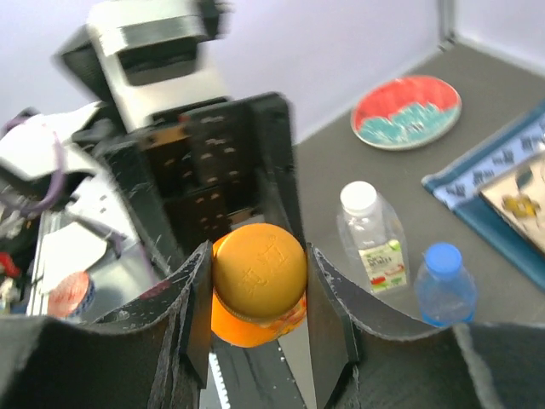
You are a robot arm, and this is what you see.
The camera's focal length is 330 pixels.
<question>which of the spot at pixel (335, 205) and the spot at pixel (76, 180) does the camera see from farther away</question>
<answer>The spot at pixel (335, 205).</answer>
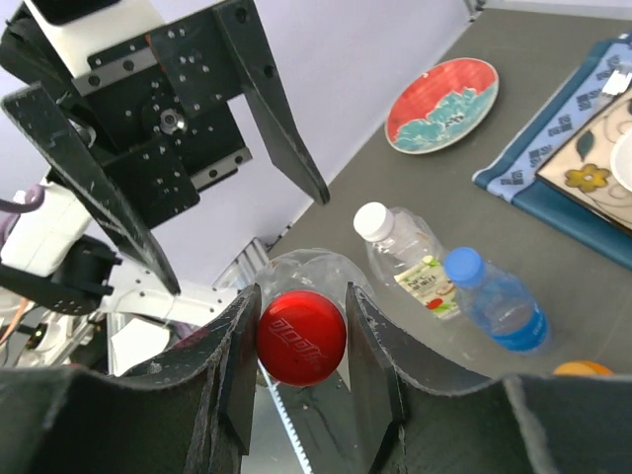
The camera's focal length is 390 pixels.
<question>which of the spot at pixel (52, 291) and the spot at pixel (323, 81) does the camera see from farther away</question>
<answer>The spot at pixel (323, 81).</answer>
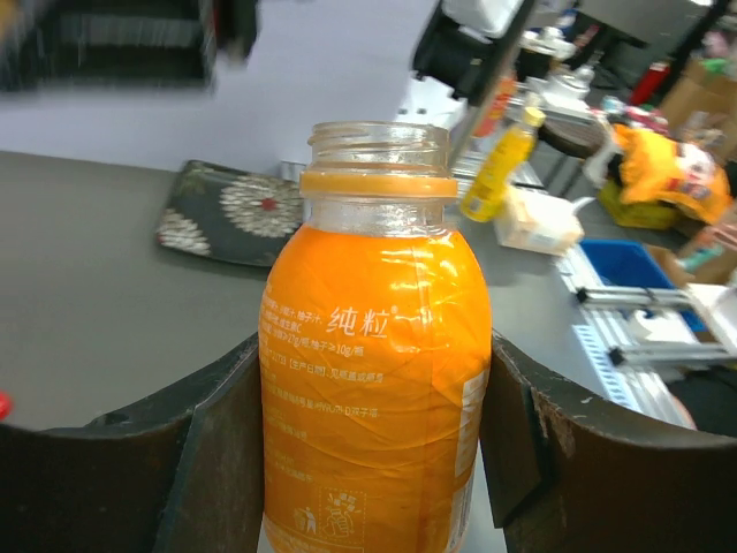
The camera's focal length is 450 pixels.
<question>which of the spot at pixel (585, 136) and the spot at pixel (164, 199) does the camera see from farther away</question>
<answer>The spot at pixel (585, 136).</answer>
